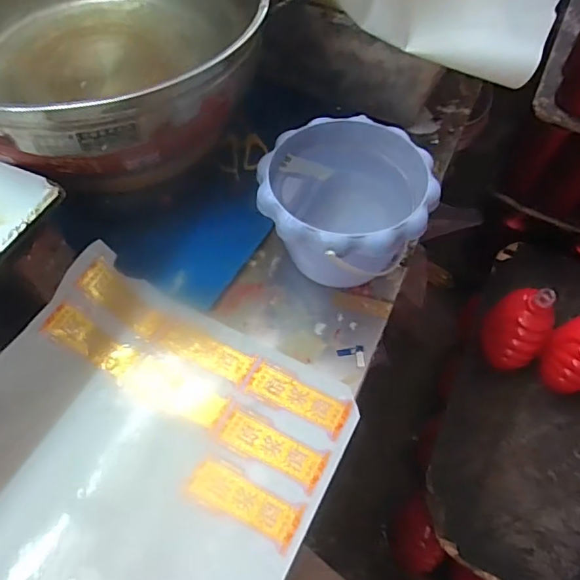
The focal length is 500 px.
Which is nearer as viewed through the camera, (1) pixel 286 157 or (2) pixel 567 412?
(1) pixel 286 157

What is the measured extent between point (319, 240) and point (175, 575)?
280 mm

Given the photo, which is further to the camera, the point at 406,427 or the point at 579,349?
the point at 406,427

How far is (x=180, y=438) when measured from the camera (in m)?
0.42

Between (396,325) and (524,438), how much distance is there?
277mm

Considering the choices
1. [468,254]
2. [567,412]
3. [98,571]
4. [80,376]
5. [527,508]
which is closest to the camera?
[98,571]

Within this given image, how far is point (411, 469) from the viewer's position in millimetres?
933

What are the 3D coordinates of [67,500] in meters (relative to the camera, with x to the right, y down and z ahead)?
(-0.180, 0.170, 0.402)

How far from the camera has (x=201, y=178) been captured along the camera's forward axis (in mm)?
544

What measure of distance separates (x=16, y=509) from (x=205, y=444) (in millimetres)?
156

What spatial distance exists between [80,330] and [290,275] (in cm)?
20.8

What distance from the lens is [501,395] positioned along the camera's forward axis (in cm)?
81.7

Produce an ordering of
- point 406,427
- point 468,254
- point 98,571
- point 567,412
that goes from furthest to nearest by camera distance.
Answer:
point 468,254 → point 406,427 → point 567,412 → point 98,571

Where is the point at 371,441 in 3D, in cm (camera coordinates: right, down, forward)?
(15.2, 28.2, 92.9)

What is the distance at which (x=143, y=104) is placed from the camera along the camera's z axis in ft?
1.27

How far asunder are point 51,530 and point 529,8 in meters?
0.67

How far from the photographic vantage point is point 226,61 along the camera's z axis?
409mm

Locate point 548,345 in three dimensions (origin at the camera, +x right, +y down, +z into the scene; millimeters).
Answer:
(409, 88, 790)

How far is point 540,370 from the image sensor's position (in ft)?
2.65

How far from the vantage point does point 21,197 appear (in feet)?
1.33

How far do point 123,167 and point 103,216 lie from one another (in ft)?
0.28

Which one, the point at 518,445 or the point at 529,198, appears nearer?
the point at 518,445

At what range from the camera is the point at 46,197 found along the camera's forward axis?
0.40 m
